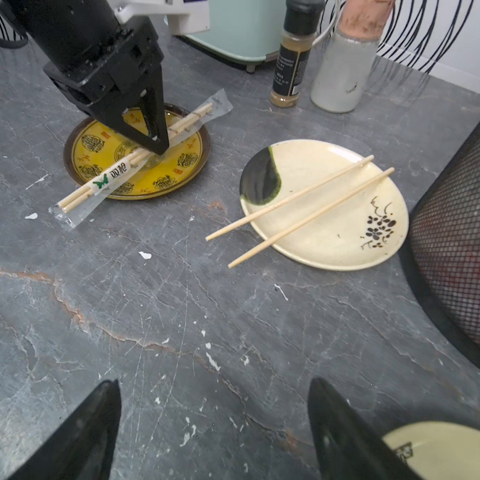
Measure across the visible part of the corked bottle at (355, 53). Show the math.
Real size ≈ 5.5 cm
Endpoints: (328, 44), (373, 60)
Size in the image = √((373 − 328)² + (60 − 44)²) = 48 px
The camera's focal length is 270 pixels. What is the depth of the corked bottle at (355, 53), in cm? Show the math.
Depth = focal length × real size / size in the image = 270 × 5.5 / 48 = 30.9 cm
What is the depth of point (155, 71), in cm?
21.7
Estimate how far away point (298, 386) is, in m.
0.178
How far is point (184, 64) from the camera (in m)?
0.423
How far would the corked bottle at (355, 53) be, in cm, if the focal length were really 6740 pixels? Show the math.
Depth = focal length × real size / size in the image = 6740 × 5.5 / 48 = 772.3 cm
